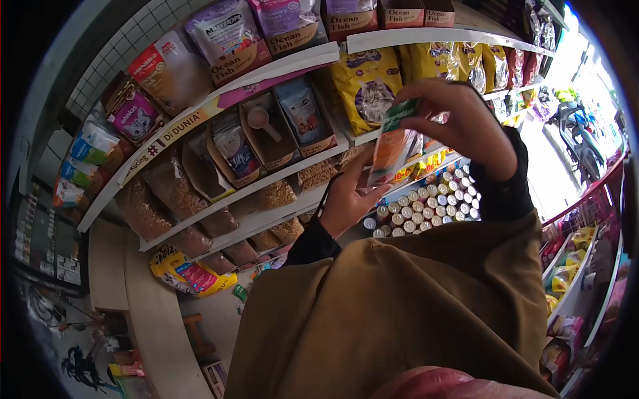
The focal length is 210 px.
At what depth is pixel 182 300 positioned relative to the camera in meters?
1.063

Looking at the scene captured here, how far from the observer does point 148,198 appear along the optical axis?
17.44 inches

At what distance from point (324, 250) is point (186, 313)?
1414 millimetres

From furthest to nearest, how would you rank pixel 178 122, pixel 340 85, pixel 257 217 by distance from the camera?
pixel 257 217
pixel 340 85
pixel 178 122

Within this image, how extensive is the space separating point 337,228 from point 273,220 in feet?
1.864

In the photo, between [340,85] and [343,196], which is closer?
[343,196]

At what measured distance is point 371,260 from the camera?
12.44 inches

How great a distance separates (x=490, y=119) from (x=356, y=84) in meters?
0.408

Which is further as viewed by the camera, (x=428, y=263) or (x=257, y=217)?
(x=257, y=217)

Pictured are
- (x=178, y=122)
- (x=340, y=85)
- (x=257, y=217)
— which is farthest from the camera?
(x=257, y=217)

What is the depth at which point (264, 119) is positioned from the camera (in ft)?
1.677

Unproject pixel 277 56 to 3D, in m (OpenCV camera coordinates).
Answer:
(-0.070, -0.236, 0.258)

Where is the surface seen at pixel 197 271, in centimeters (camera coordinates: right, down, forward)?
(-75.2, 39.4, 103.2)

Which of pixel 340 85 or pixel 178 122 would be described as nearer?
pixel 178 122

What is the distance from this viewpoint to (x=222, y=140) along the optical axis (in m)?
0.476

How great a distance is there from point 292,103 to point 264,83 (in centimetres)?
20.8

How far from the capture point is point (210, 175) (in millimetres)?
578

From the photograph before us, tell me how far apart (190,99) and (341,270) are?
0.364 meters

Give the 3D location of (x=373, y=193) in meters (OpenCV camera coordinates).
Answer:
(0.075, -0.018, 0.298)

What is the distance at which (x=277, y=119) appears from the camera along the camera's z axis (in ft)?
1.839

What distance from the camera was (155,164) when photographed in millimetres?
401

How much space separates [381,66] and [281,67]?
12.69 inches

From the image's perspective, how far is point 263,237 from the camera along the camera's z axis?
3.173 feet
